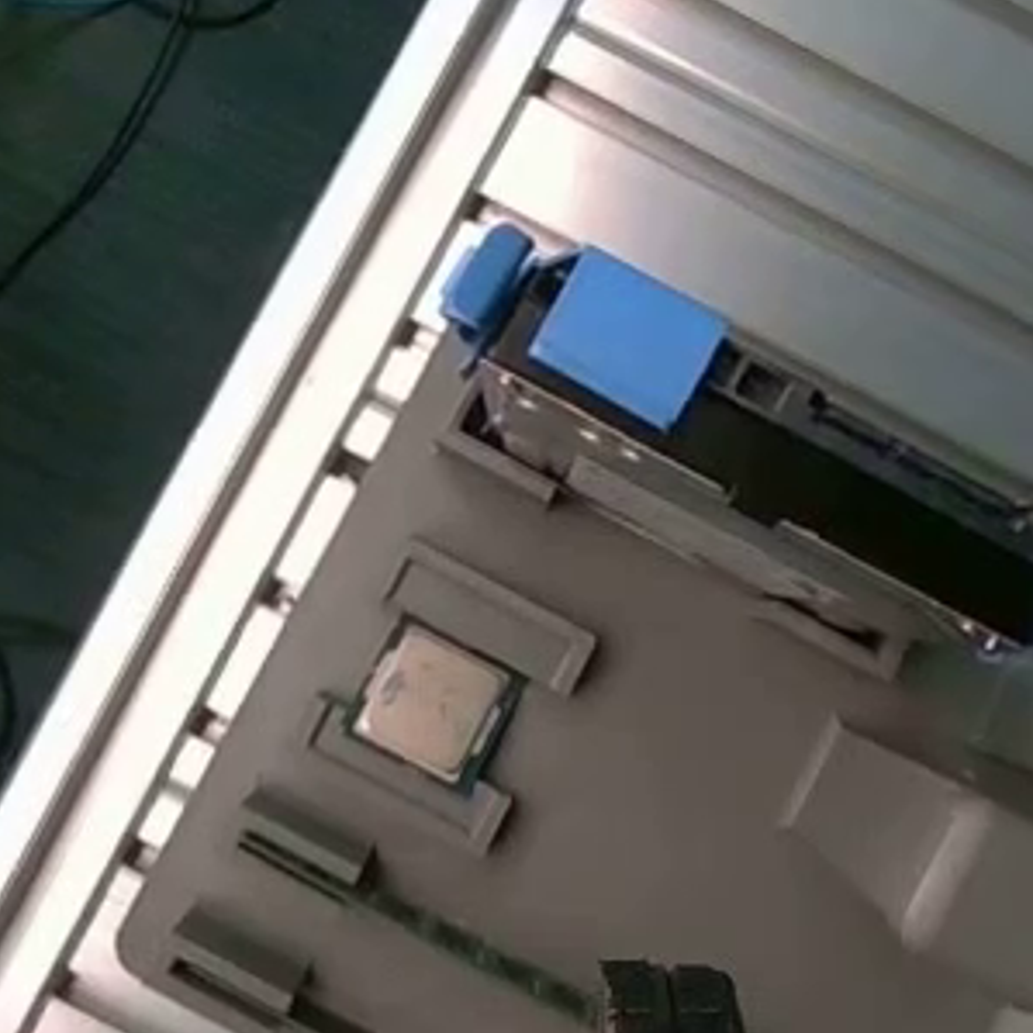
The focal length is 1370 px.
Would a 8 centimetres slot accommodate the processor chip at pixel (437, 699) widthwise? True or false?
True
